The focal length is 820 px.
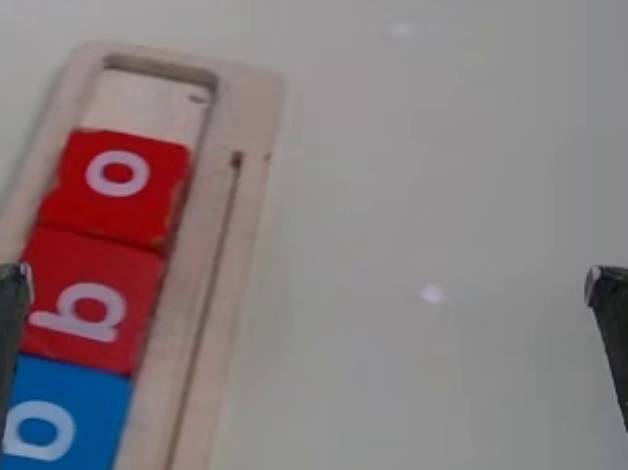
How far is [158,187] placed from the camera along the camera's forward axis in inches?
7.39

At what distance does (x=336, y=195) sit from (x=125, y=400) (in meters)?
0.075

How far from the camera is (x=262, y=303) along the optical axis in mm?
182

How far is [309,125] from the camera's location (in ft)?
0.703

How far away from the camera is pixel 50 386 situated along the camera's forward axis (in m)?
0.156

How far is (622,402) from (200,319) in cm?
9.7

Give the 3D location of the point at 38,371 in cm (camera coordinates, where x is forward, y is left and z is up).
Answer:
(15.7, 5.5, -2.7)

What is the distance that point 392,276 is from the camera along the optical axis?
0.634ft

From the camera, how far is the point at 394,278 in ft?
0.633

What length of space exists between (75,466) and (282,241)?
7.1cm

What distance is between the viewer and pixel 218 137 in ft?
0.664

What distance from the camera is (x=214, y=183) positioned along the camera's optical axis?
0.195 m

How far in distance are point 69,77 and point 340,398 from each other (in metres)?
0.105

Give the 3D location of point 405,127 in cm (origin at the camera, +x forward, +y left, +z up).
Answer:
(22.1, -2.4, 2.9)

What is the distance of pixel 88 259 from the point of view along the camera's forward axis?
17.3cm

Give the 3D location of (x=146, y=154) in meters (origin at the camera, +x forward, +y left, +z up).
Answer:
(0.192, 0.040, 0.019)

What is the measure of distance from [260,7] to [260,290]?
94mm

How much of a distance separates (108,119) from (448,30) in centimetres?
10.7
